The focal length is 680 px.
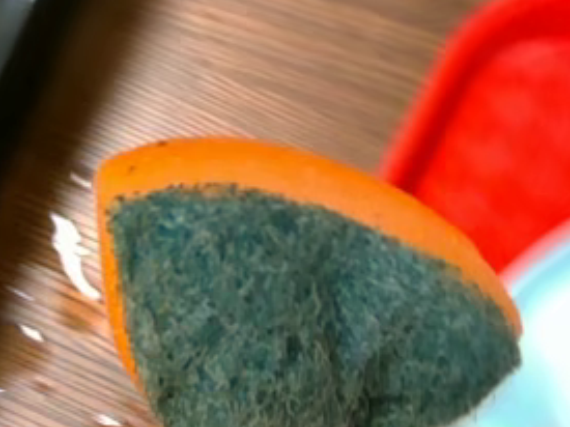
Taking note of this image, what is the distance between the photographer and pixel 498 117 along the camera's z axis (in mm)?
211

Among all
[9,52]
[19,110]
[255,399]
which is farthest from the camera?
[19,110]

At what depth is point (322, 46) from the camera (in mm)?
221

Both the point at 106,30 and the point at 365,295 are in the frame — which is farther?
the point at 106,30

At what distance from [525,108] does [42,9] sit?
0.149 meters

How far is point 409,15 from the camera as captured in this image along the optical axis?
0.221 metres

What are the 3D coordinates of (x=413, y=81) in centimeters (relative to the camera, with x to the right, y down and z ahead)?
(4.0, -4.2, 21.8)

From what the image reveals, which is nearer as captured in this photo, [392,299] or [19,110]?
[392,299]

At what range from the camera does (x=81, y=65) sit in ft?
0.733

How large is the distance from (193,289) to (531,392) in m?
0.152

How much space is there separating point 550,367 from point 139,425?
0.124m

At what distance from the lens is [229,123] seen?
0.716 ft

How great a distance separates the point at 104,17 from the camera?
0.226m

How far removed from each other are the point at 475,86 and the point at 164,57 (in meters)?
0.100

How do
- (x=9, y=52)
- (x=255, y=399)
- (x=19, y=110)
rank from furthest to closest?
(x=19, y=110) > (x=9, y=52) > (x=255, y=399)

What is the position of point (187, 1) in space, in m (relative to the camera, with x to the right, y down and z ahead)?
(-0.033, -0.071, 0.226)

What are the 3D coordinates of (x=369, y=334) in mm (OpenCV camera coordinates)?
(10, 15, 81)

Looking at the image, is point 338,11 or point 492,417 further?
point 338,11

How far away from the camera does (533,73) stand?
21.3cm

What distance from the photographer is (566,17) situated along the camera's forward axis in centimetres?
20.9

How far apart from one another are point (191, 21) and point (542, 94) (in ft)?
0.373

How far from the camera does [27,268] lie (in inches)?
8.39

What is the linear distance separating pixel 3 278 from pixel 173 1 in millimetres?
108
